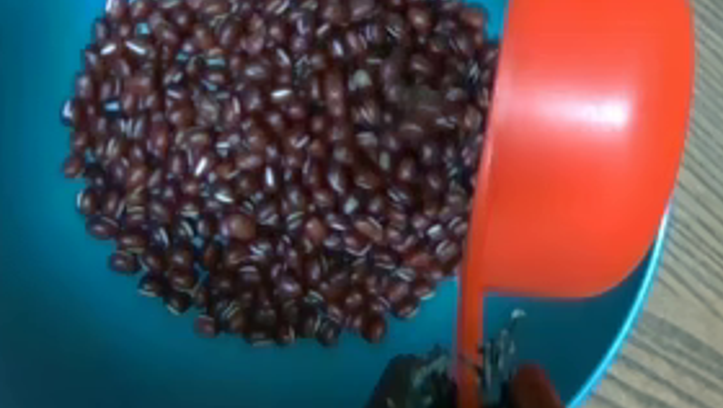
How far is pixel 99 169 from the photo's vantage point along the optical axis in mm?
226

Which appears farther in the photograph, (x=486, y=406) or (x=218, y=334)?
(x=218, y=334)

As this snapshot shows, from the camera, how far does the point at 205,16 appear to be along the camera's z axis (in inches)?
8.75

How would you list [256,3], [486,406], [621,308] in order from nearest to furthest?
[486,406] → [621,308] → [256,3]

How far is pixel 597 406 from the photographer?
29.0 centimetres

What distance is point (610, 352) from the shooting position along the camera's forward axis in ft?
0.591

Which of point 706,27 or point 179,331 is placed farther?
point 706,27

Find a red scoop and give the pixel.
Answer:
[582, 114]

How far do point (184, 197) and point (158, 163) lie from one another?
11 mm

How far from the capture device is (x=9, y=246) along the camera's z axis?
212mm

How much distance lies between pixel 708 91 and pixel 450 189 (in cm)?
11.7

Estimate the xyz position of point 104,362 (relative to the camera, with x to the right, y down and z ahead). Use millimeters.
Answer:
(-60, 37, 218)

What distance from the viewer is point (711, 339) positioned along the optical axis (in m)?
0.291

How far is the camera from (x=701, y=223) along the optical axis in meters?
0.287

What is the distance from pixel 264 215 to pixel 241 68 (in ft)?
0.128

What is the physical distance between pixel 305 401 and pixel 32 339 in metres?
0.066

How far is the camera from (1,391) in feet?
0.623

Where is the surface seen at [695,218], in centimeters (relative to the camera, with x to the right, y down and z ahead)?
(11.9, 0.6, 28.6)
